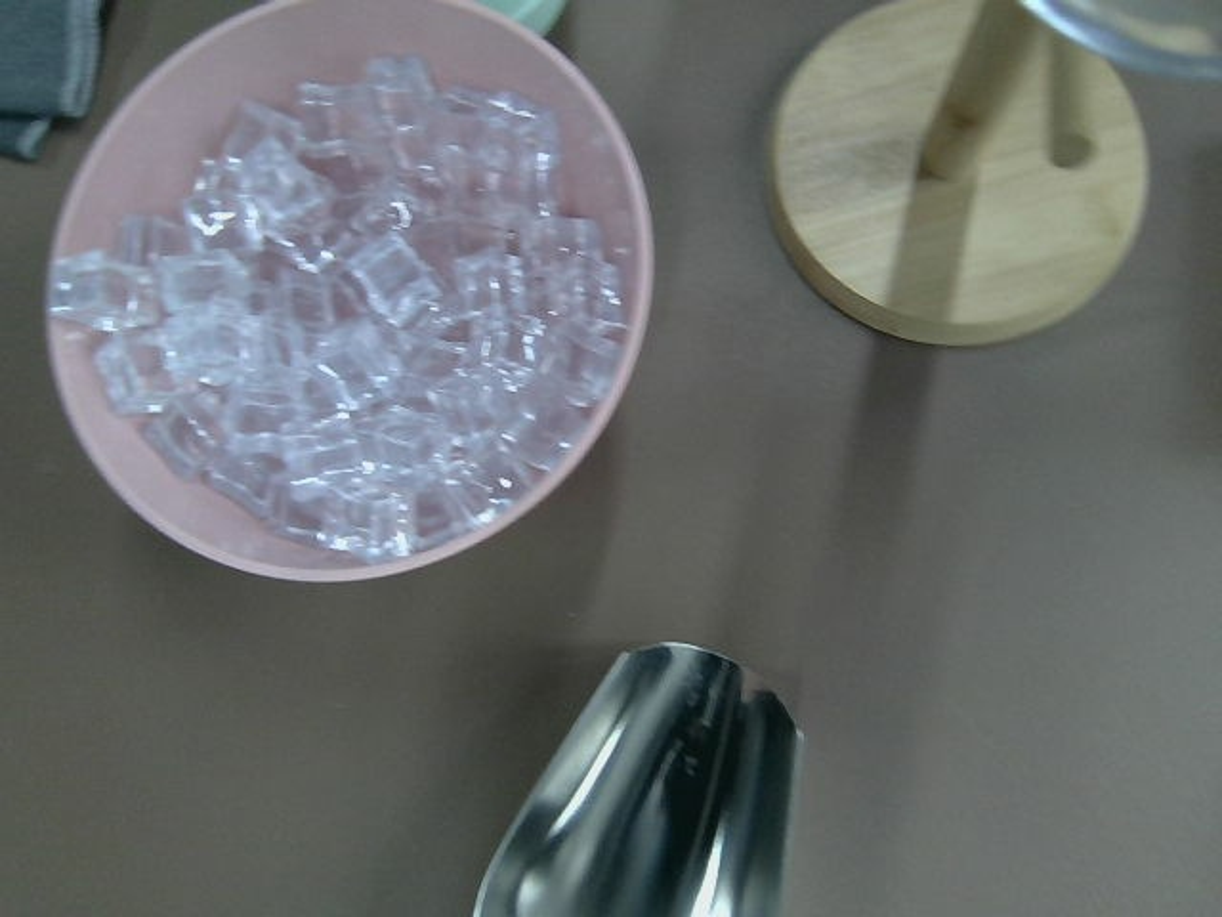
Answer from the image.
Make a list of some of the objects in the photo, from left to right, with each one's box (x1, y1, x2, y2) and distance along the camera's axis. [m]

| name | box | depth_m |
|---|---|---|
| dark gray cloth | [0, 0, 101, 160] | 0.404 |
| pink bowl | [48, 0, 653, 581] | 0.323 |
| clear plastic ice cube | [48, 250, 160, 332] | 0.311 |
| clear plastic ice cube | [94, 329, 179, 415] | 0.316 |
| clear plastic ice cube | [116, 214, 193, 266] | 0.325 |
| clear plastic ice cube | [141, 394, 223, 480] | 0.322 |
| clear plastic ice cube | [155, 250, 252, 315] | 0.329 |
| clear plastic ice cube | [160, 308, 252, 388] | 0.327 |
| clear plastic ice cube | [181, 160, 263, 250] | 0.335 |
| clear plastic ice cube | [206, 436, 286, 520] | 0.322 |
| clear plastic ice cube | [221, 99, 304, 160] | 0.335 |
| clear plastic ice cube | [233, 138, 334, 239] | 0.337 |
| clear plastic ice cube | [298, 82, 388, 153] | 0.337 |
| clear plastic ice cube | [346, 233, 443, 327] | 0.333 |
| clear plastic ice cube | [365, 55, 435, 128] | 0.330 |
| round wooden stand | [771, 0, 1148, 344] | 0.344 |

